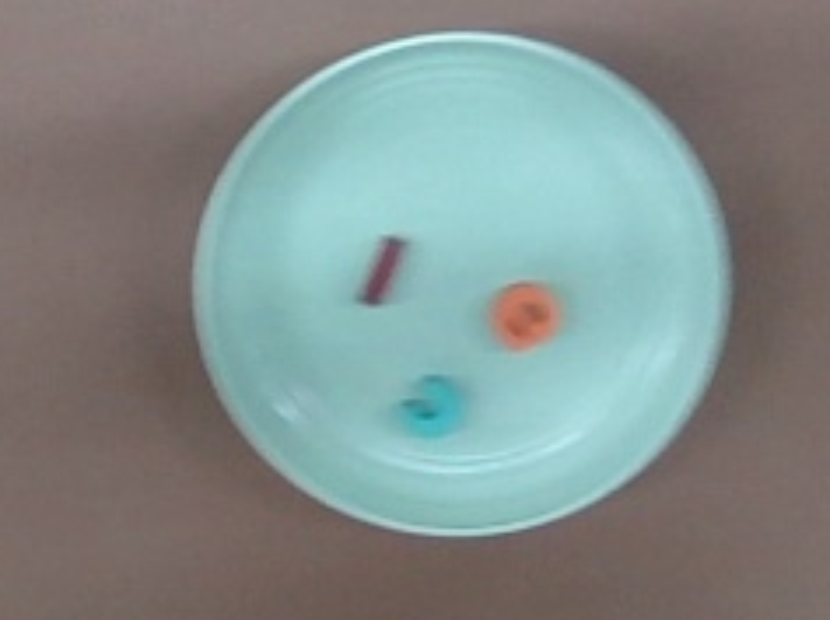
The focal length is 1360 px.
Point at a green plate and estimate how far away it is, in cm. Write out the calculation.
Position in the image: (495, 155)
Endpoints: (194, 285), (730, 285)
Apparent size = 730 − 194 = 536 px
Real size ≈ 20.0 cm
Depth = focal length × real size / apparent size = 1360 × 20.0 / 536 = 50.7 cm
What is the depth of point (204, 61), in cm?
51.5
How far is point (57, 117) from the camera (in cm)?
52.0
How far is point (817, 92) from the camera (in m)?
0.517
